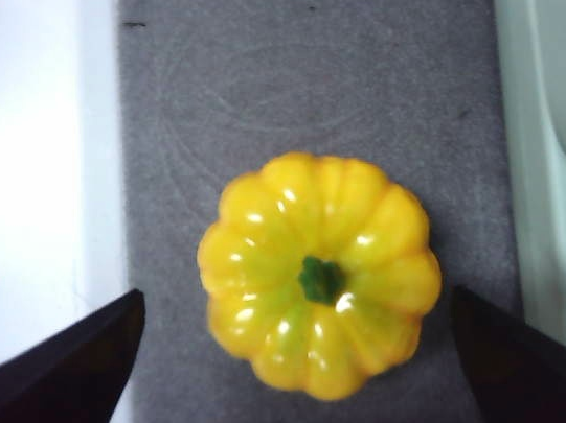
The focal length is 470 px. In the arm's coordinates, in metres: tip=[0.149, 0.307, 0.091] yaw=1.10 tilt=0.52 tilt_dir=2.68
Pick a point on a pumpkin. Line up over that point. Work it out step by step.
Pumpkin: at (320, 276)
Spot straight below the gripper: (301, 298)
Error right in the picture: about 0.005 m
Error up in the picture: about 0.007 m
Picture right, in the arm's axes = (cos(yaw), sin(yaw)) = (cos(1.10), sin(1.10)) = (0.454, 0.891)
Picture up, in the arm's axes = (-sin(yaw), cos(yaw)) = (-0.891, 0.454)
Move = error right * picture right + error up * picture up = 0.005 * (0.454, 0.891) + 0.007 * (-0.891, 0.454) = (-0.004, 0.008) m
New position = tip + move = (0.149, 0.307) + (-0.004, 0.008) = (0.145, 0.315) m
Length of the move = sqrt((-0.004)^2 + 0.008^2) = 0.009 m
Lined up already (within 0.02 m)? 0.009 < 0.02, so yes
